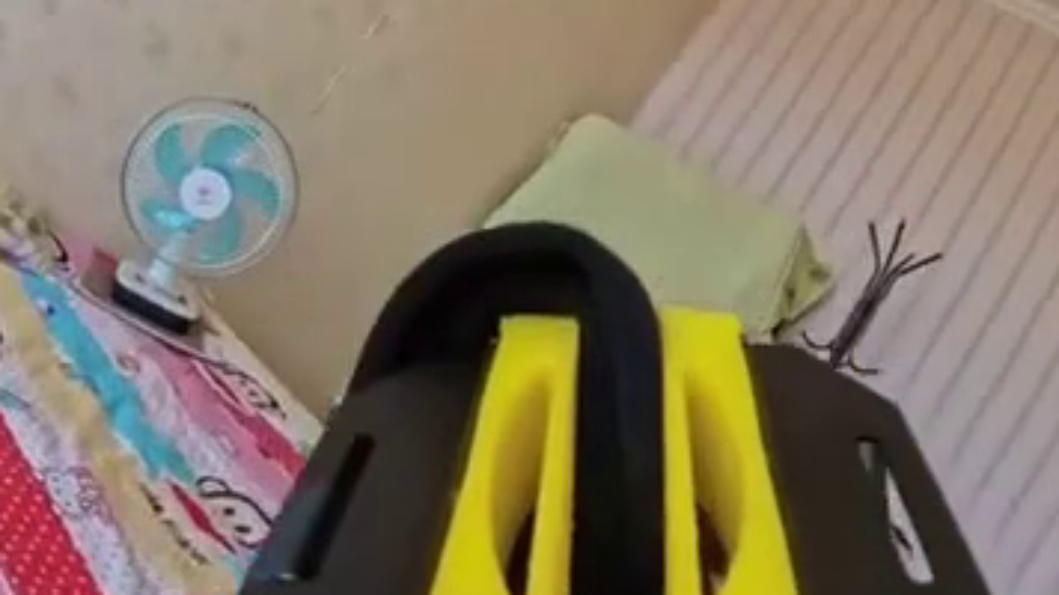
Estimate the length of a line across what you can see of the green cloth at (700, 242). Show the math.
True span ≈ 95.0 cm
Endpoints: (541, 167), (815, 297)
Apparent span = sqrt((815 - 541)^2 + (297 - 167)^2) = 303 px
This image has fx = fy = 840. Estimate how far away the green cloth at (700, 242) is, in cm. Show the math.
Depth = focal length * true span / apparent span = 840 * 95.0 / 303 = 263.4 cm
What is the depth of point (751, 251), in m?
2.434
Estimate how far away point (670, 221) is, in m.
2.479
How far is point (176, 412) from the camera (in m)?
1.196
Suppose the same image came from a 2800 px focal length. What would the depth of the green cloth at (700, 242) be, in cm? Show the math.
Depth = focal length * true span / apparent span = 2800 * 95.0 / 303 = 877.9 cm
